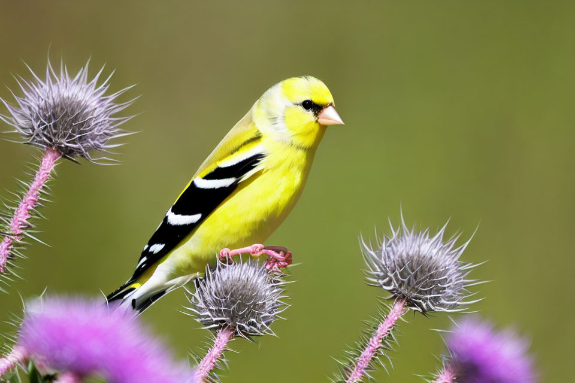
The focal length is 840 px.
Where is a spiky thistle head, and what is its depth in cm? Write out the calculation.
Position in the image: (420, 269)
Opposite edges: (362, 245), (469, 294)
Size in pixels = √((469 - 362)² + (294 - 245)²) = 118 px
Physical size ≈ 4.6 cm
Depth = focal length · physical size / size in pixels = 840 · 4.6 / 118 = 32.7 cm
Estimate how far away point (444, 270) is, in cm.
33.0
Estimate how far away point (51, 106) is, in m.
0.326
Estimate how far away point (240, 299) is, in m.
0.315
